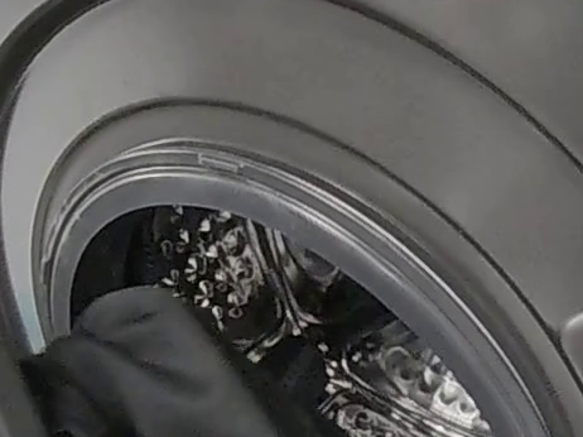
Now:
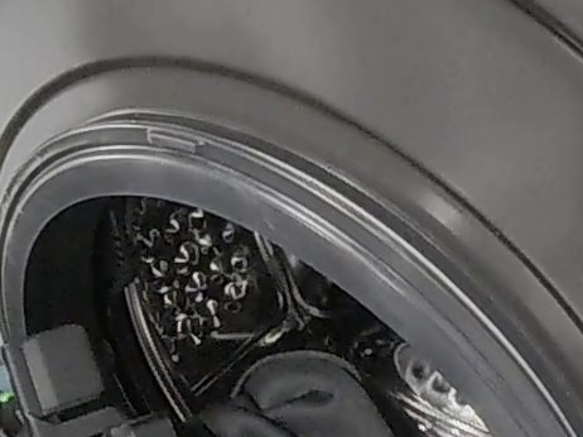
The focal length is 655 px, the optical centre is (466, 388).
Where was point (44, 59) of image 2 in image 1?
[103, 98]
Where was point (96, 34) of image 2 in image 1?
[148, 80]
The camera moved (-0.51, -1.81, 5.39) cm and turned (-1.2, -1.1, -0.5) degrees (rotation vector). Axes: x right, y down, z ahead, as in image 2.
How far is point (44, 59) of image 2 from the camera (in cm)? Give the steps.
In image 1: (103, 98)
Lens distortion: too large to triangulate
Depth ≈ 17.3 cm
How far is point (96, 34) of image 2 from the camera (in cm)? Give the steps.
In image 1: (148, 80)
Lens distortion: too large to triangulate
Depth ≈ 15.8 cm
